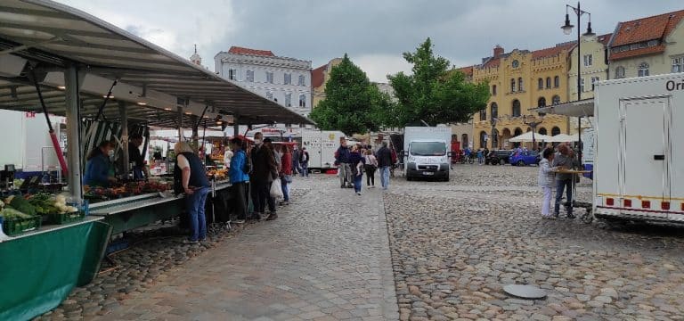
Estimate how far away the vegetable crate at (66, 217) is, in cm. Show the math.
Opposite edges: (46, 220), (85, 215)
Physical span ≈ 38.8 cm
Span in the image = √((85 − 46)² + (220 − 215)²) = 39 px
Focal length ≈ 520 px
Depth = focal length × physical span / span in the image = 520 × 38.8 / 39 = 517.3 cm
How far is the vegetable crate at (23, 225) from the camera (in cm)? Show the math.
Opposite edges: (2, 226), (41, 225)
Physical span ≈ 34.4 cm
Span in the image = √((41 − 2)² + (226 − 225)²) = 39 px
Depth = focal length × physical span / span in the image = 520 × 34.4 / 39 = 458.7 cm
